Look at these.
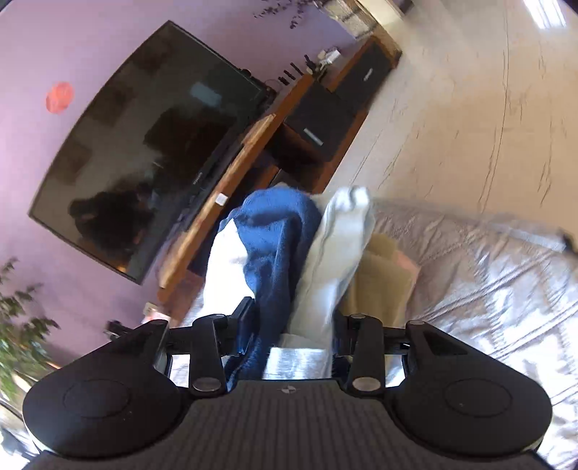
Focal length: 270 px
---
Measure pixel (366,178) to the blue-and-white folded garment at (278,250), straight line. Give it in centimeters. 99.9cm.
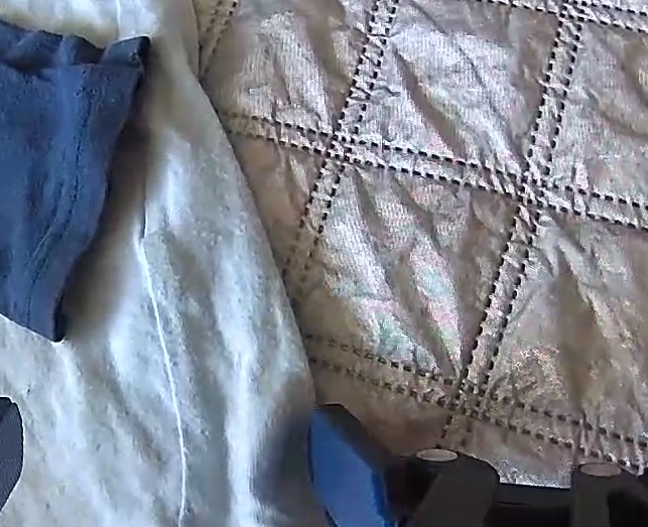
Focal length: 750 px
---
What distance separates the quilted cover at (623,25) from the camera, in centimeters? 17.8cm.
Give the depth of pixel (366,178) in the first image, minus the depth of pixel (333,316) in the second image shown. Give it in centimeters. 86.5cm.
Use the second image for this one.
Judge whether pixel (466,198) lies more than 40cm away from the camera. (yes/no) No.
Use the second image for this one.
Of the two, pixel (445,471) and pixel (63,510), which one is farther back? Pixel (63,510).
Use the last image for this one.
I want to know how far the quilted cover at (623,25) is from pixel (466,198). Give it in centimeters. 6.3cm.
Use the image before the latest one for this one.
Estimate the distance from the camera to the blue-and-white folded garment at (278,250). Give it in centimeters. 13.7cm.
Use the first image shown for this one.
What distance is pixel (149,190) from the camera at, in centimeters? 101.8cm.
